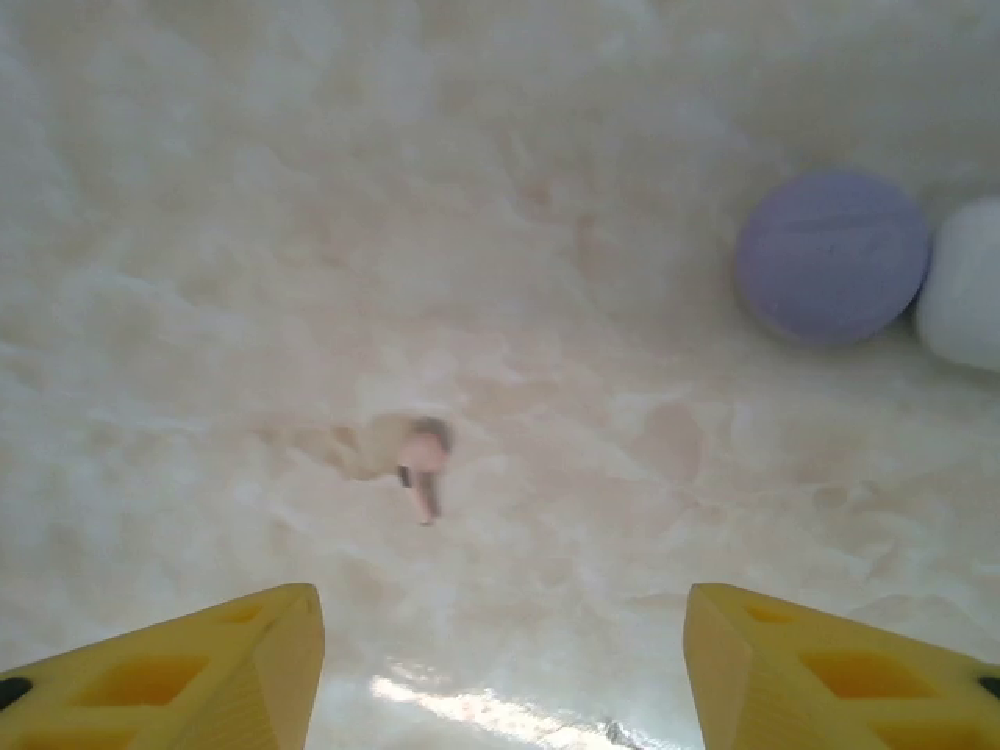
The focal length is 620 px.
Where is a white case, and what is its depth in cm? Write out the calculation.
Position in the image: (963, 286)
Edges: (957, 211), (957, 363)
Size in pixels = 363 - 211 = 152 px
Actual size ≈ 4.0 cm
Distance = focal length * actual size / size in pixels = 620 * 4.0 / 152 = 16.3 cm
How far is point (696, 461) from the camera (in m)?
0.195
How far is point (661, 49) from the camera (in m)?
0.207
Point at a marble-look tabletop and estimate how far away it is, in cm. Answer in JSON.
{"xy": [236, 236], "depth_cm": 26.3}
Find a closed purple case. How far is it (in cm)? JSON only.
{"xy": [833, 257], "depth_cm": 16.7}
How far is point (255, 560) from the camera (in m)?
0.250
